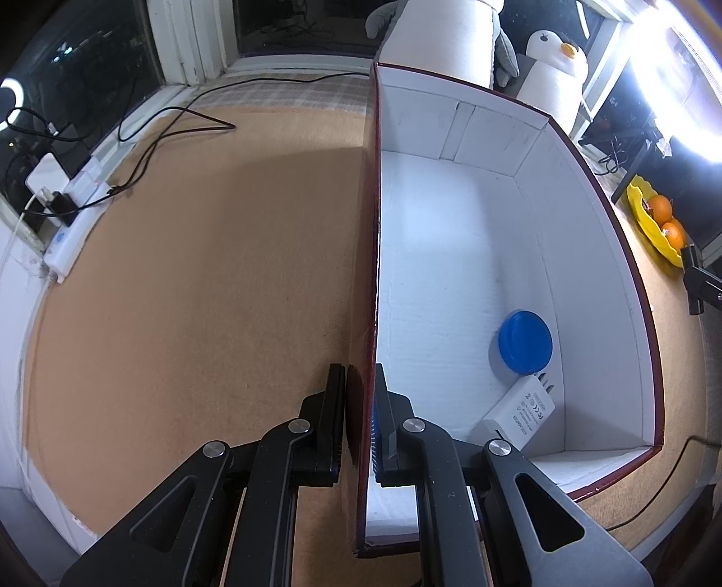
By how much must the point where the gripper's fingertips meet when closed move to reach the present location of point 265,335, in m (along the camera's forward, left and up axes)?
(0.052, 0.062, 0.011)

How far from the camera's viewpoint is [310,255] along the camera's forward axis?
20.9 centimetres

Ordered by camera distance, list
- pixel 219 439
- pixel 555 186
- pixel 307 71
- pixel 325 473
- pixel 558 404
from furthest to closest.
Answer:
pixel 307 71
pixel 555 186
pixel 558 404
pixel 219 439
pixel 325 473

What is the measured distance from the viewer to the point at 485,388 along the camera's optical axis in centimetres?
18.0

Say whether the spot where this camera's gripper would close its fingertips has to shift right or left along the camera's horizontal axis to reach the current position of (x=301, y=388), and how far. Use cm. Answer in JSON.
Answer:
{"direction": "left", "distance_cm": 3.5}

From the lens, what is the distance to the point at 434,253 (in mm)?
219

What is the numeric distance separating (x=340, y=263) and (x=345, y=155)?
133 millimetres

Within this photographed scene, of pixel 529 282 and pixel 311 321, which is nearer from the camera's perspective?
pixel 311 321

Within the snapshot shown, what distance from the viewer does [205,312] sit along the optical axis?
0.185 metres

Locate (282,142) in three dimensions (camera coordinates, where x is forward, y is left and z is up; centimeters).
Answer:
(26.6, 8.1, 17.5)

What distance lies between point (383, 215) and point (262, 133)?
0.616ft

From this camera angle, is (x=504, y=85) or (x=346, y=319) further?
(x=504, y=85)

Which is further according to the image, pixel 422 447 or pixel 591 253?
pixel 591 253

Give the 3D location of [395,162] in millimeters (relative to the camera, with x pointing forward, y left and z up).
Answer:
(261, -41, 143)

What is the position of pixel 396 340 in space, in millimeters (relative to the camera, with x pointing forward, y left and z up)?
(189, -28, -28)

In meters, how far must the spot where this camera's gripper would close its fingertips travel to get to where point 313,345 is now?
0.059

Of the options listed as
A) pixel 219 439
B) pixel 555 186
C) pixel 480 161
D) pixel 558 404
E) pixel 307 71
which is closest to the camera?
pixel 219 439

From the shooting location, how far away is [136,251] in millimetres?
200

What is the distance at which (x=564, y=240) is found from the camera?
0.651ft

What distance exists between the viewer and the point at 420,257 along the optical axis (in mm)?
217

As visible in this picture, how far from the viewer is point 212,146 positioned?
26.2 centimetres

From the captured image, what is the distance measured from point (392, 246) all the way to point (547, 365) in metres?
0.167

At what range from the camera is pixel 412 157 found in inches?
10.56

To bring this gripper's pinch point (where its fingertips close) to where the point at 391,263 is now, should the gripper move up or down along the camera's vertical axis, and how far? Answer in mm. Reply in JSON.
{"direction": "up", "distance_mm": 63}

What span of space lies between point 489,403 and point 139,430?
0.858ft

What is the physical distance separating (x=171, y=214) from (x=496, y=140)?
34.5 cm

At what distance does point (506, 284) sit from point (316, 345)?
167mm
